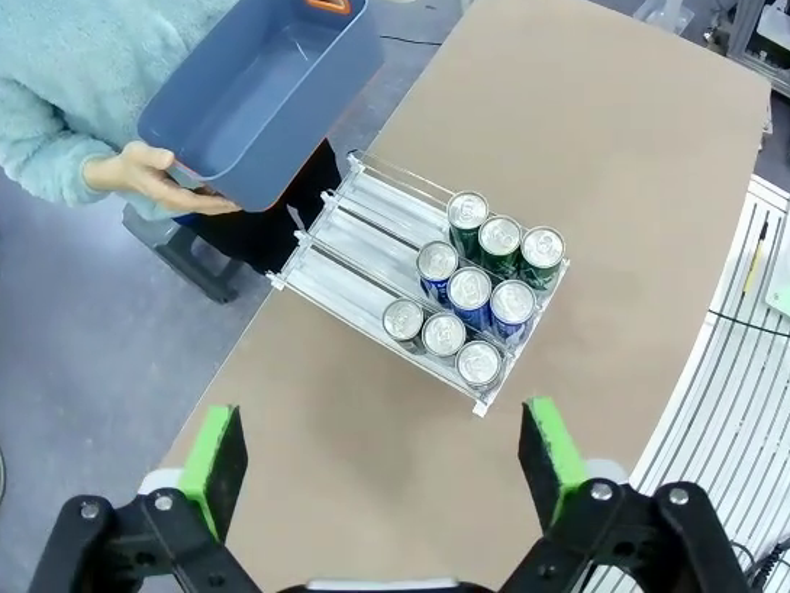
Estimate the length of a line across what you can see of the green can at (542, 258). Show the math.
Physical size ≈ 4.8 cm
Endpoints: (522, 253), (562, 263)
Apparent size = √((562 − 522)² + (263 − 253)²) = 41 px
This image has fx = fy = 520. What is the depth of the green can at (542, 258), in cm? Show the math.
Distance from the camera = focal length × physical size / apparent size = 520 × 4.8 / 41 = 60.9 cm
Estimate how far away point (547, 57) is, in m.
0.849
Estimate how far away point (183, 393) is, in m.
1.747
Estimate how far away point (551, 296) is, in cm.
70.0
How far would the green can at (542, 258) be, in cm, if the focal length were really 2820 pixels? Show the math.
Distance from the camera = focal length × physical size / apparent size = 2820 × 4.8 / 41 = 330.1 cm
